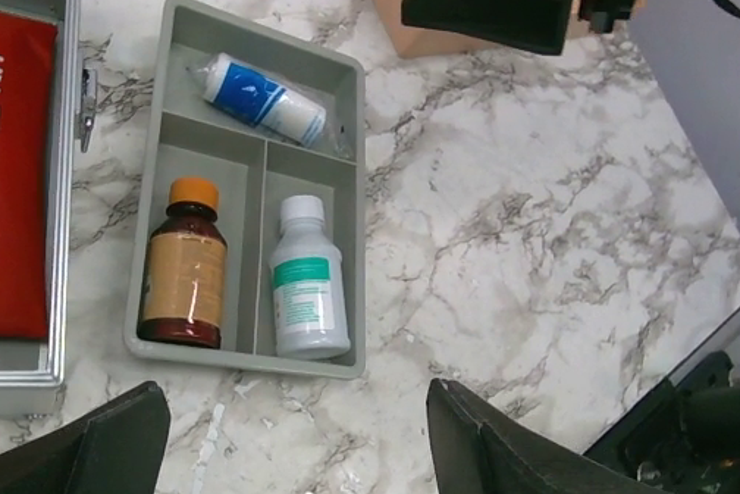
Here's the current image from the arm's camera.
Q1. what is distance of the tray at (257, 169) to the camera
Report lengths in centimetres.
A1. 37.2 cm

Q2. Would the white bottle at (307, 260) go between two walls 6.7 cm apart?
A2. yes

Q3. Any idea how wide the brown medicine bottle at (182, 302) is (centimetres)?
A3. 4.1 cm

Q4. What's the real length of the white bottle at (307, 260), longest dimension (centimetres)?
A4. 10.3 cm

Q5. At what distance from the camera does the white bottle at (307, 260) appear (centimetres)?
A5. 34.4 cm

